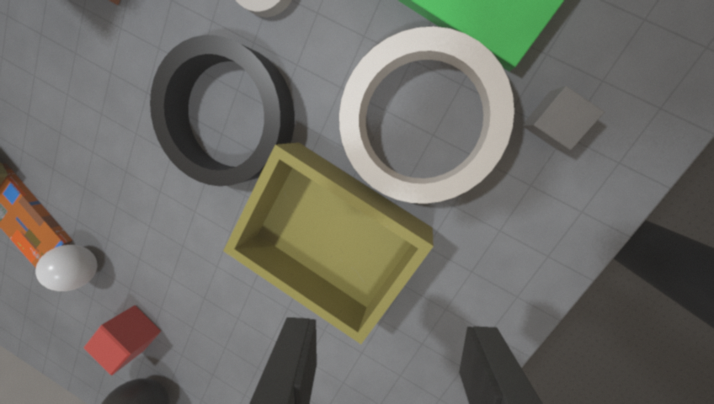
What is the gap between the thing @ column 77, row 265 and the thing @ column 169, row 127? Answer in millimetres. Around 136 millimeters.
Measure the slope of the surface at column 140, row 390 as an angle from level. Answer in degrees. Around 88 deg.
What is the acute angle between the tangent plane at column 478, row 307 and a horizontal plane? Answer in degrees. Around 0 deg.
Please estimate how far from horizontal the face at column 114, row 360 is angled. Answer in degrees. Around 0 deg.
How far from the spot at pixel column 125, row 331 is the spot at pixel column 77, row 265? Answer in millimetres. Around 68 millimeters.
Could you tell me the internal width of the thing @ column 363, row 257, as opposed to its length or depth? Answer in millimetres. Around 72 millimeters.
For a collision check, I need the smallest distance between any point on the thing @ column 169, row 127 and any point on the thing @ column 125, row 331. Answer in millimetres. Around 156 millimeters.
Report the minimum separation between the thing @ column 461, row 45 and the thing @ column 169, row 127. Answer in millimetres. Around 39 millimeters.
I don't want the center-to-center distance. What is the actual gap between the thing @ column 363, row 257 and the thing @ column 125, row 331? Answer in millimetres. Around 142 millimeters.
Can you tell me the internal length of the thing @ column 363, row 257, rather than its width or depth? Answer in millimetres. Around 101 millimeters.
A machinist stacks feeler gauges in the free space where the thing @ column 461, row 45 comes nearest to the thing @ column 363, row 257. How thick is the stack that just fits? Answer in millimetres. Around 7 millimeters.
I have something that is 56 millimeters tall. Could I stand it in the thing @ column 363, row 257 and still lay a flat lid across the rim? No.
